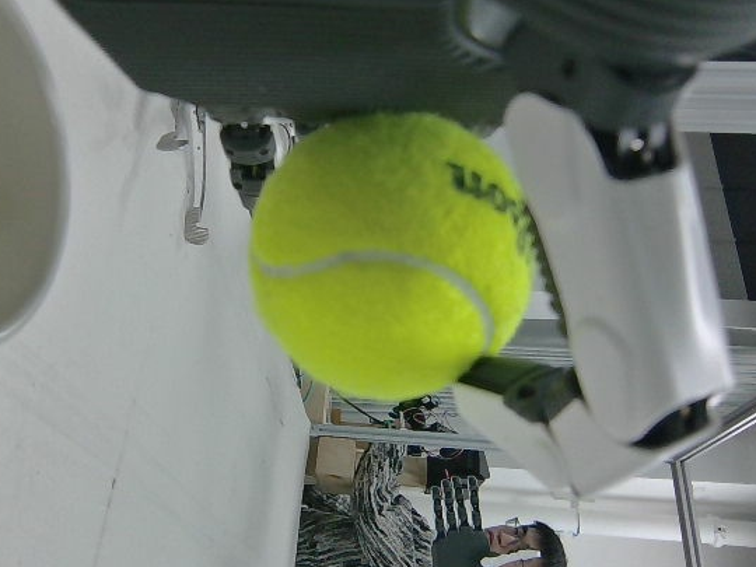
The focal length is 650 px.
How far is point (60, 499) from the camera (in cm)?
39.1
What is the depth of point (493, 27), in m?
0.080
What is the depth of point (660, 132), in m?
0.080
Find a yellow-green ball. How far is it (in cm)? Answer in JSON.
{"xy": [391, 254], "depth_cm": 10.6}
